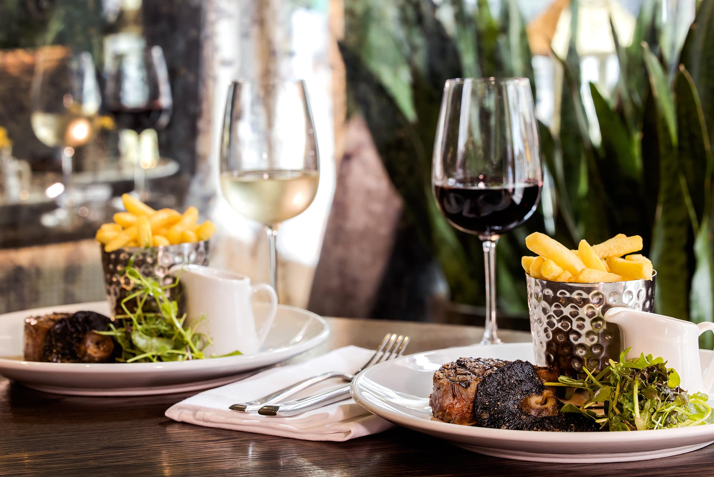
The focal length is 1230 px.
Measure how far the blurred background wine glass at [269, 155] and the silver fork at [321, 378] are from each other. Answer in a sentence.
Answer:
The actual distance between the blurred background wine glass at [269, 155] and the silver fork at [321, 378] is close to 33.6 cm.
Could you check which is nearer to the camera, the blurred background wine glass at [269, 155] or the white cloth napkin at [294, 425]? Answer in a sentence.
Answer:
Between the blurred background wine glass at [269, 155] and the white cloth napkin at [294, 425], the one closer to the camera is the white cloth napkin.
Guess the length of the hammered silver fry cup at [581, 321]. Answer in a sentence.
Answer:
The maximum extent of the hammered silver fry cup at [581, 321] is roughly 8.9 cm.
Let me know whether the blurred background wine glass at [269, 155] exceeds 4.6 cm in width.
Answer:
Yes
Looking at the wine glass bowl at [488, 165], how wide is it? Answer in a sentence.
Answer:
Side to side, the width of the wine glass bowl at [488, 165] is about 8.8 cm.
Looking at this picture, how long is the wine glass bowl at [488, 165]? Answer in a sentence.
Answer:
The actual length of the wine glass bowl at [488, 165] is close to 21.6 cm.
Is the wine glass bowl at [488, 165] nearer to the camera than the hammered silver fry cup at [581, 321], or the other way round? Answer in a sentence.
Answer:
Between the hammered silver fry cup at [581, 321] and the wine glass bowl at [488, 165], the one more in the foreground is the hammered silver fry cup.
